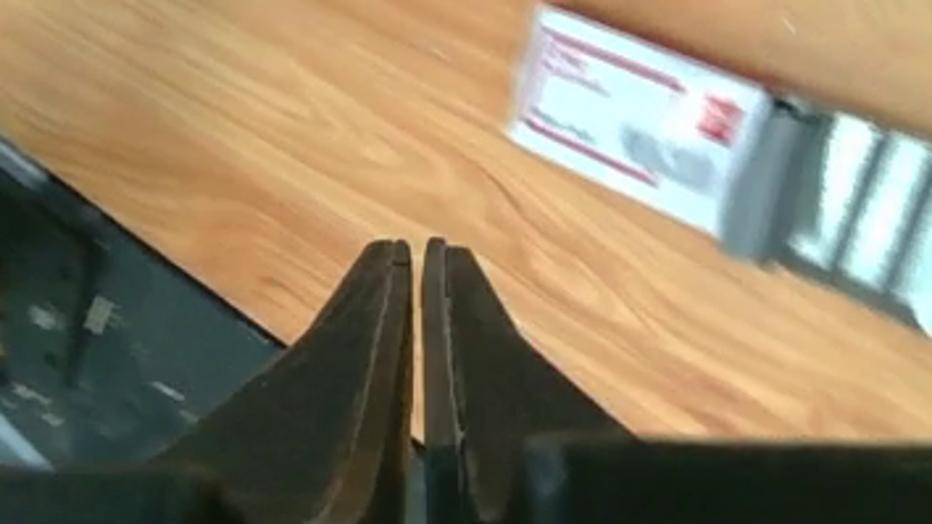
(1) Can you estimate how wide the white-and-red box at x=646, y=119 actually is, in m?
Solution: 0.038 m.
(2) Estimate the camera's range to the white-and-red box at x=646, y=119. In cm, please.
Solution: 28.3 cm.
